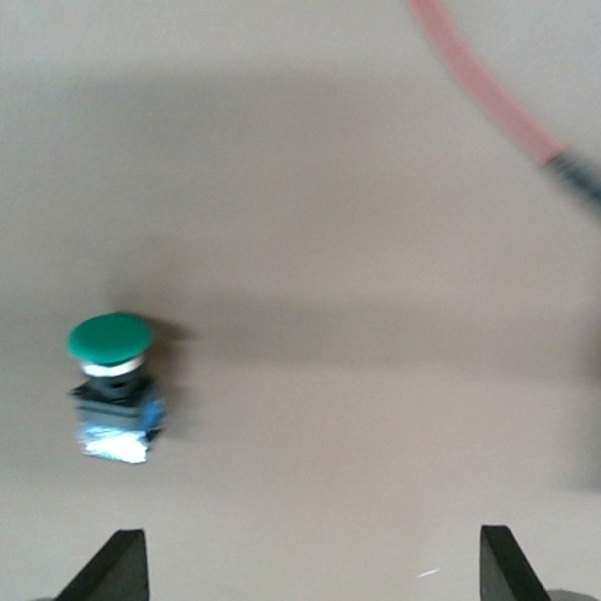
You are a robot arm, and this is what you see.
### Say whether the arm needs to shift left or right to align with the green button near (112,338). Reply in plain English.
Easy: left.

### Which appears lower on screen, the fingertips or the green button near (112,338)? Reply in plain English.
In the photo, the fingertips appear lower than the green button near (112,338).

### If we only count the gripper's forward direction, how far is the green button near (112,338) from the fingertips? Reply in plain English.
It's 11.8 centimeters.

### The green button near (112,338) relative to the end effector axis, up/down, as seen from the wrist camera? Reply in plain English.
4.6 centimeters up in the tool frame.

